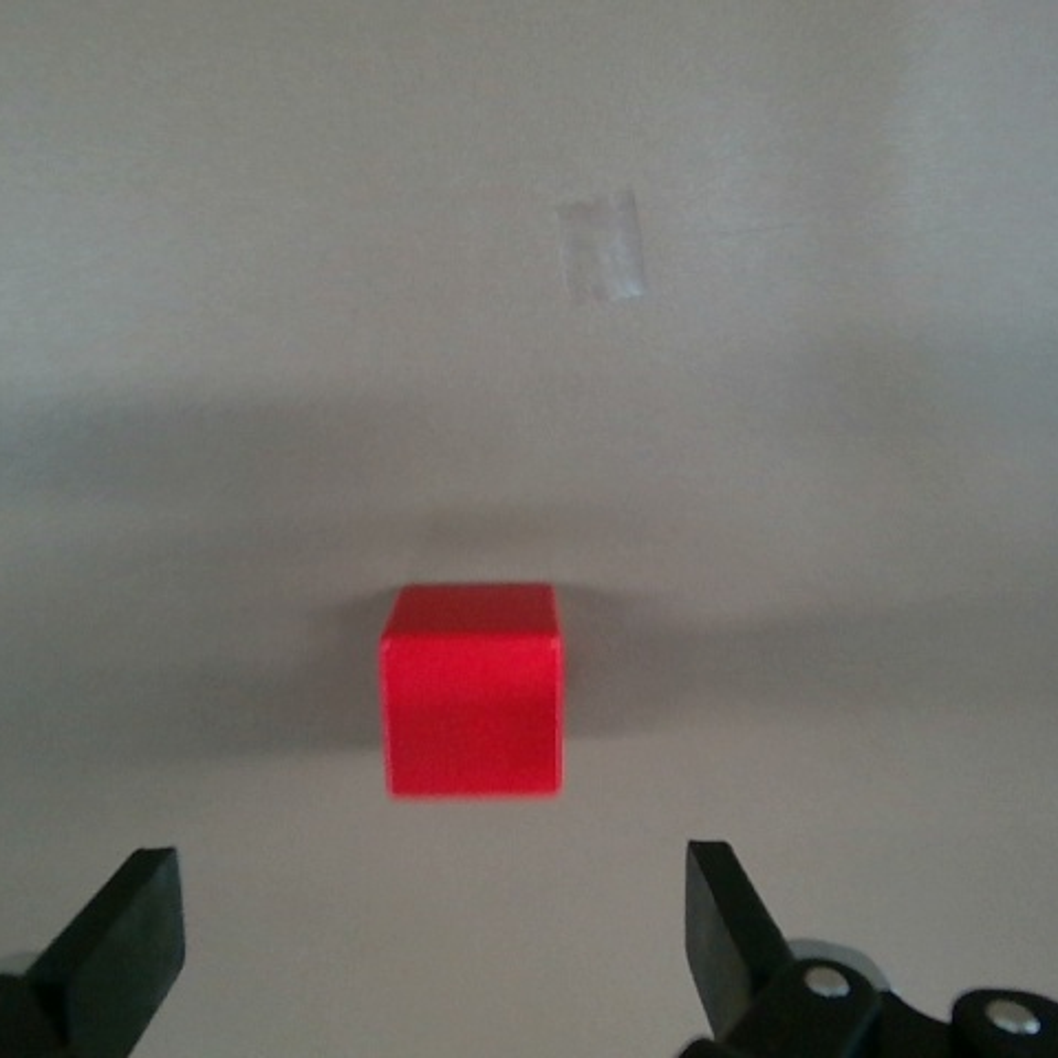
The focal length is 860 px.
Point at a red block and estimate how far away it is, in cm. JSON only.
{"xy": [472, 651], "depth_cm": 23.3}
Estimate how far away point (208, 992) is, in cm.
31.4
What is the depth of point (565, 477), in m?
0.267
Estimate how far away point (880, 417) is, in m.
0.263
